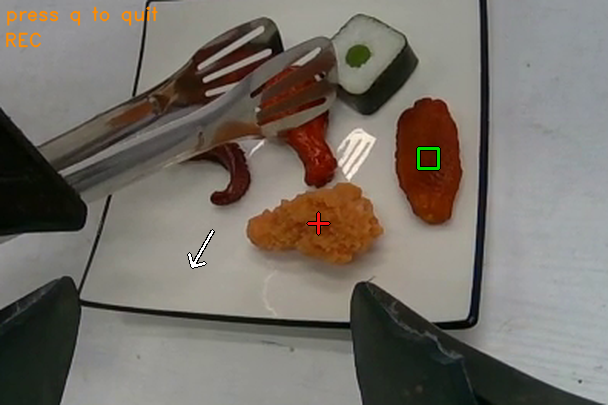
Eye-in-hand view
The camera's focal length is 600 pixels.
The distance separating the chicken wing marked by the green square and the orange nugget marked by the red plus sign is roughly 6.3 centimetres.
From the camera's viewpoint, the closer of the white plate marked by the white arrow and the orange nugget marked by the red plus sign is the orange nugget.
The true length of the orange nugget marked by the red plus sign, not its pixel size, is 6.0 centimetres.
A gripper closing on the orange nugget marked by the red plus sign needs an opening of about 3.5 centimetres.
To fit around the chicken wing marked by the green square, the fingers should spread 3.2 centimetres.
